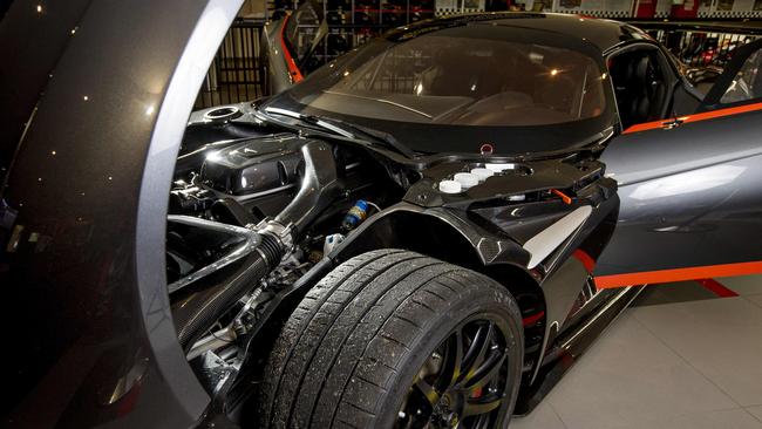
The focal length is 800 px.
the depth at the surface at 157,131? Roughly is fine. Answer: 1.5 metres
Please estimate how far the engine bay at 311,210 lies from the windshield at 463,86. Roughly is fine. Answer: 0.8 metres
Work out which of the car roof and the wheel arch is closer to the camera. Answer: the wheel arch
Which one is less deep in the scene, the windshield or the engine bay? Answer: the engine bay
The surface at 14,33 and the surface at 575,116: which of them is farther from the lens? Answer: the surface at 575,116
